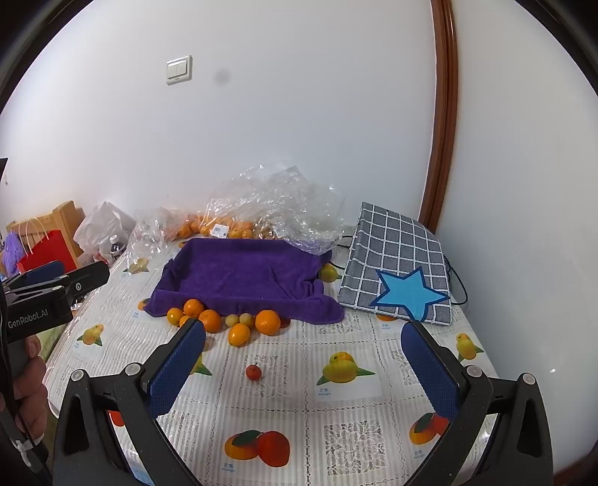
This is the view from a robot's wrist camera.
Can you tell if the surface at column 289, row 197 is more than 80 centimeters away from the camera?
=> no
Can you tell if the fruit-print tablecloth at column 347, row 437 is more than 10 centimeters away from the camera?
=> yes
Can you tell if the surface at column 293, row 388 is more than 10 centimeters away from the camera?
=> yes
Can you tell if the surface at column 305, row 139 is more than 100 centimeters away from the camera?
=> no
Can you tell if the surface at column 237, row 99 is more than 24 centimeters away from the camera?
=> yes
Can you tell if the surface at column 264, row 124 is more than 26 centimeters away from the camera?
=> yes
